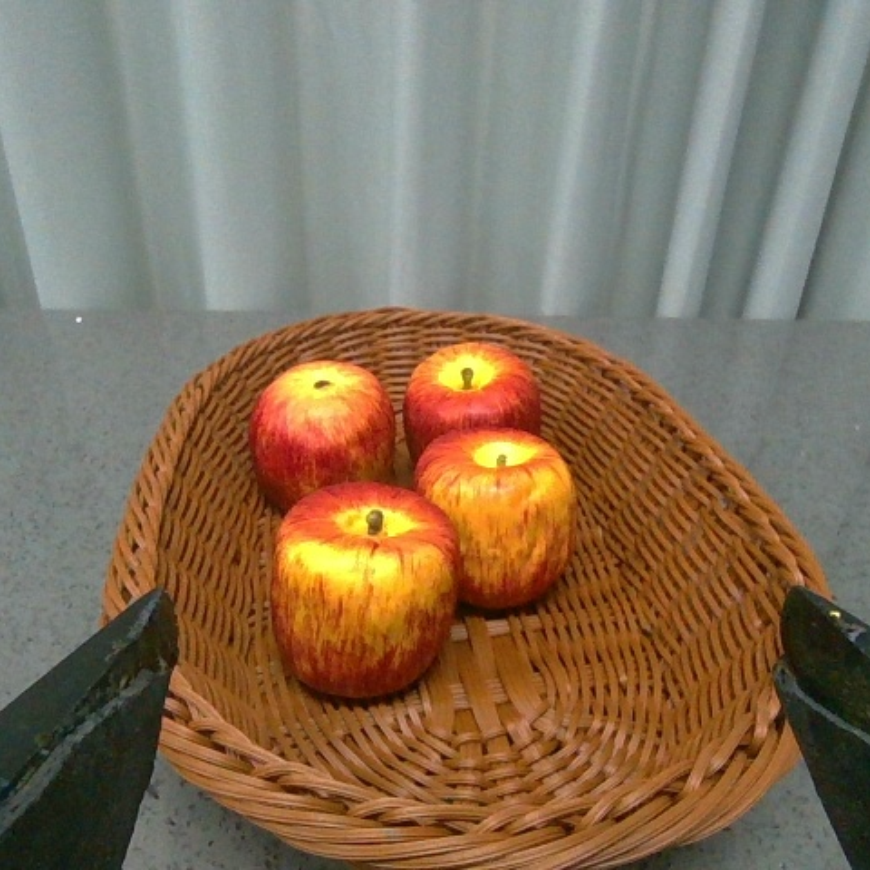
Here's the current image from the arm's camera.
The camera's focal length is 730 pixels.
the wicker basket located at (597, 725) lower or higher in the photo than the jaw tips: lower
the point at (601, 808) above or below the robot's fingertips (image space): below
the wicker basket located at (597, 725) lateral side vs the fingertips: right
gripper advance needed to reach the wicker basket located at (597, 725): 3.5 in
